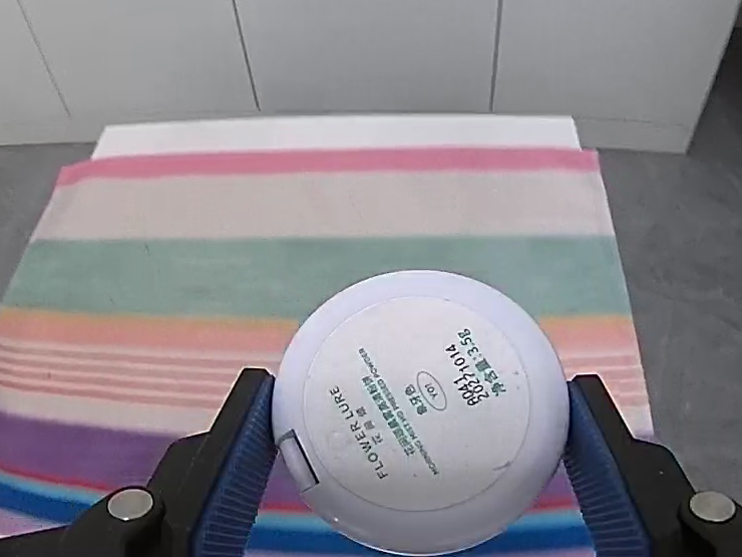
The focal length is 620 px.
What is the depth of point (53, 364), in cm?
47.9
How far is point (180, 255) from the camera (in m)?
0.55
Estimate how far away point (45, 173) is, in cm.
125.4
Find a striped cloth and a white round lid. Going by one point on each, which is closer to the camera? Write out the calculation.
Striped cloth: pixel (162, 275), depth ≈ 53.6 cm
White round lid: pixel (419, 401), depth ≈ 10.9 cm
Depths: 10.9 < 53.6
Closer: white round lid
